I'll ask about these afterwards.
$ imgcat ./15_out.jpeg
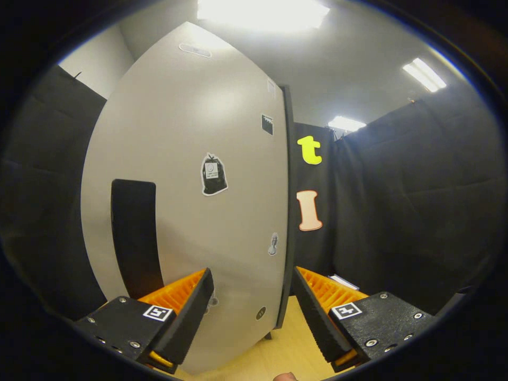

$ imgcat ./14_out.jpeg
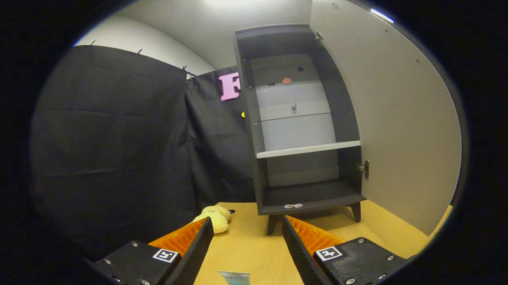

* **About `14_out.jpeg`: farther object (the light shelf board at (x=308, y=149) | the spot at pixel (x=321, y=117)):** the spot at pixel (x=321, y=117)
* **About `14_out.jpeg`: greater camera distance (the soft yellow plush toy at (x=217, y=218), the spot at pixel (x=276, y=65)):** the spot at pixel (x=276, y=65)
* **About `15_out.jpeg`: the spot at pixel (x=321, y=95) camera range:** 1.90 m
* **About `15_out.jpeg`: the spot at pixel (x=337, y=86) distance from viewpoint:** 1.63 m
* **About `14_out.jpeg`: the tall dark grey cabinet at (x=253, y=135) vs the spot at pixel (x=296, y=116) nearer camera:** the tall dark grey cabinet at (x=253, y=135)
